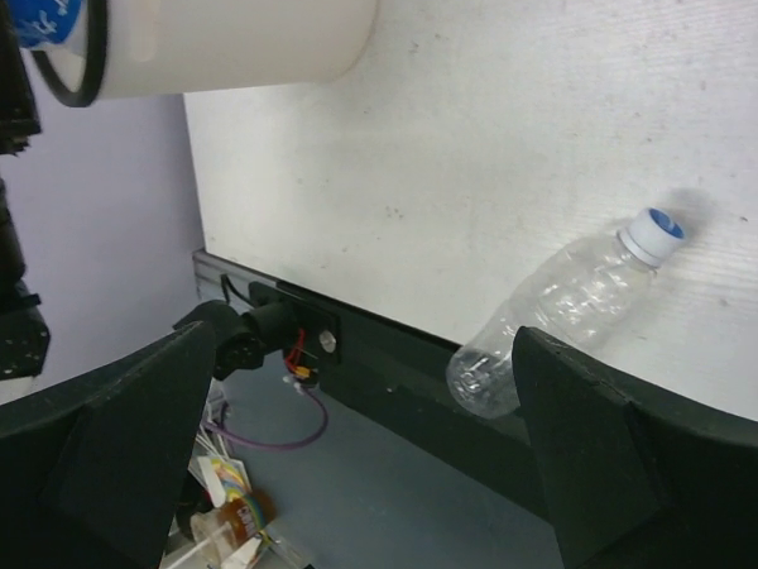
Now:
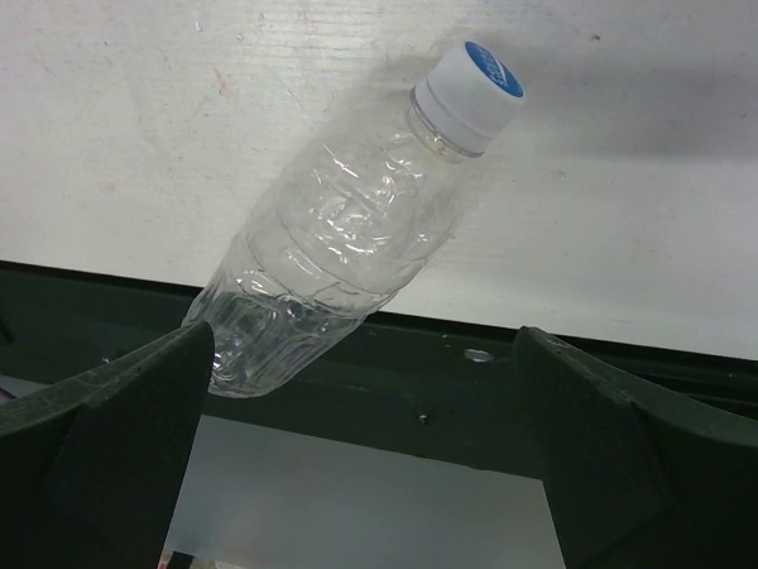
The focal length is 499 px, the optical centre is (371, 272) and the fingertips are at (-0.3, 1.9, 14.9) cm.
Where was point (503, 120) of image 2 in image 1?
[669, 250]
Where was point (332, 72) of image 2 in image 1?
[581, 223]
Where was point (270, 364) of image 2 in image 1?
[499, 402]
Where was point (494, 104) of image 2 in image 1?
[664, 240]
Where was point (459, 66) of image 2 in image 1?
[644, 219]
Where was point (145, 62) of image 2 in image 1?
[483, 208]
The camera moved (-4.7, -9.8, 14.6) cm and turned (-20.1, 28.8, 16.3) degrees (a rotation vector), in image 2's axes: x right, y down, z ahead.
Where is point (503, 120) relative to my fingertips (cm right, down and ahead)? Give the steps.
Same point in image 1: (669, 250)
Lens distortion: small
Corrected for the turn = (669, 250) rotated by (20.1, -28.8, -16.3) degrees = (362, 33)
Parallax in x = 362 - 503 = -141 px
Pixels from centre = 362 - 371 = -9 px
Depth = (focal length * move right - pixels from centre * move ahead) / parallax = (499 * (-4.7) - (-9) * 14.6) / (-141) = (-2345.3 - (-131.4)) / (-141) = -2213.9 / (-141) = 15.7 cm
Right of the camera = (x - centre x) * depth / focal length = (503 - 371) * 15.7 / 499 = 4.2 cm
Down from the camera = (y - centre y) * depth / focal length = (120 - 272) * 15.7 / 499 = -4.8 cm
Offset = (right, down, depth) - fingertips = (4.2, -4.8, 15.7) - (-0.3, 1.9, 14.9) = (4.5, -6.7, 0.8) cm
Between the fingers? no
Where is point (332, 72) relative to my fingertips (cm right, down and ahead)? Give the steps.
Same point in image 1: (581, 223)
Lens distortion: small
Corrected for the turn = (581, 223) rotated by (20.1, -28.8, -16.3) degrees = (278, 16)
Parallax in y = 16 - 72 = -56 px
Pixels from centre = 16 - 272 = -256 px
Depth = (focal length * move down - pixels from centre * move ahead) / parallax = (499 * (-9.8) - (-256) * 14.6) / (-56) = (-4890.2 - (-3737.6)) / (-56) = -1152.6 / (-56) = 20.6 cm
Right of the camera = (x - centre x) * depth / focal length = (332 - 371) * 20.6 / 499 = -1.6 cm
Down from the camera = (y - centre y) * depth / focal length = (72 - 272) * 20.6 / 499 = -8.3 cm
Offset = (right, down, depth) - fingertips = (-1.6, -8.3, 20.6) - (-0.3, 1.9, 14.9) = (-1.3, -10.2, 5.7) cm
Between the fingers? no
